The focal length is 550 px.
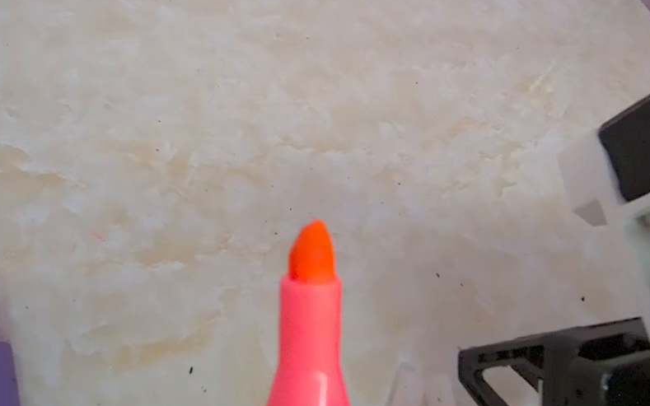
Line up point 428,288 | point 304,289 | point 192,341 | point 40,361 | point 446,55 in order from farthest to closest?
point 446,55 → point 428,288 → point 192,341 → point 40,361 → point 304,289

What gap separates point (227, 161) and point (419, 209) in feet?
0.457

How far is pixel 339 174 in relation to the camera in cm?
39.1

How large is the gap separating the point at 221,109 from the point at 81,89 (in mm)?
91

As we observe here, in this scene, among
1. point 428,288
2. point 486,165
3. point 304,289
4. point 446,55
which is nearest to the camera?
point 304,289

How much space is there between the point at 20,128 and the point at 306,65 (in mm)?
213

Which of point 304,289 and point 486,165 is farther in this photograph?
point 486,165

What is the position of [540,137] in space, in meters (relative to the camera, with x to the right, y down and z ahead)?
(0.186, -0.053, 0.496)

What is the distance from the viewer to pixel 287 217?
14.00 inches

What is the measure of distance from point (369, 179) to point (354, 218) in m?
0.037

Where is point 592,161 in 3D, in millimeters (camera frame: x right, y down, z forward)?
(100, -14, 214)

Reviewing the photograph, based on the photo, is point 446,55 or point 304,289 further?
point 446,55

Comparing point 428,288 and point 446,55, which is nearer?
point 428,288

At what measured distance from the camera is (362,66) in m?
0.466

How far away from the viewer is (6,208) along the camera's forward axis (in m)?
0.295

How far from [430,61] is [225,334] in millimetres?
313

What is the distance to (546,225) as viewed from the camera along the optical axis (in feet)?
1.430

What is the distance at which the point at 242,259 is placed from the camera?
32.8 cm

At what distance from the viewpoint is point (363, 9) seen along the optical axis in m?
0.514

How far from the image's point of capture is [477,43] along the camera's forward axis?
0.544 meters

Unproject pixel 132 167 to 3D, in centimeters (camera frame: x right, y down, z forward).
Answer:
(-12.0, -2.0, 33.6)

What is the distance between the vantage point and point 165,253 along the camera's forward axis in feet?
1.025

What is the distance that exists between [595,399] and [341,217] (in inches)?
8.27
